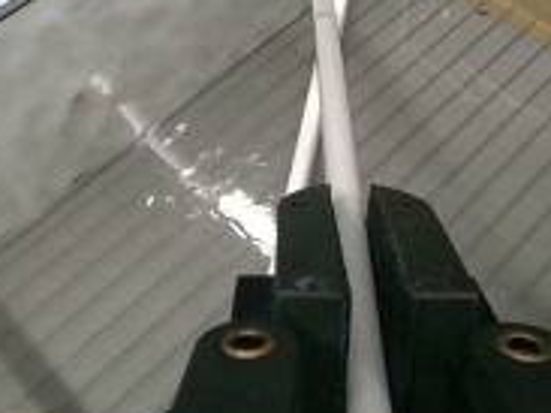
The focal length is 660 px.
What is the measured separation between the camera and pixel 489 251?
0.654 feet

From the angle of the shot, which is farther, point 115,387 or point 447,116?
point 447,116

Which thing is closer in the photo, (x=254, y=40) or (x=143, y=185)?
(x=143, y=185)

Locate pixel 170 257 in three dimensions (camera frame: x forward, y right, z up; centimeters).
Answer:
(20.9, -3.3, -1.6)

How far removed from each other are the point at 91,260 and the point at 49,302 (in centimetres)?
1.8

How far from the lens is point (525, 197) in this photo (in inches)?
8.17

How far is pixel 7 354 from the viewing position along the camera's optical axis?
0.652ft

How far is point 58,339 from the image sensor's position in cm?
19.9

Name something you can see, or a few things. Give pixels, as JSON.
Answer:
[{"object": "chopstick", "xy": [338, 131]}]

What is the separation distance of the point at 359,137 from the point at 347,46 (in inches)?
1.65

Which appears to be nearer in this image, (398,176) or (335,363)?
(335,363)

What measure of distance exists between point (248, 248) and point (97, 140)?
63mm

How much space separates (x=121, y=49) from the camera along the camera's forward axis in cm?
20.3

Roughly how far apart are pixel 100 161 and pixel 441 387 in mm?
176

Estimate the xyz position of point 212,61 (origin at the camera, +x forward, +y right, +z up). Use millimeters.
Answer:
(237, -23, 53)

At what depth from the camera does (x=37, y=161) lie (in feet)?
0.679

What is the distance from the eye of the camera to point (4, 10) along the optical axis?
0.166 metres

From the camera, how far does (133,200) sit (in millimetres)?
221
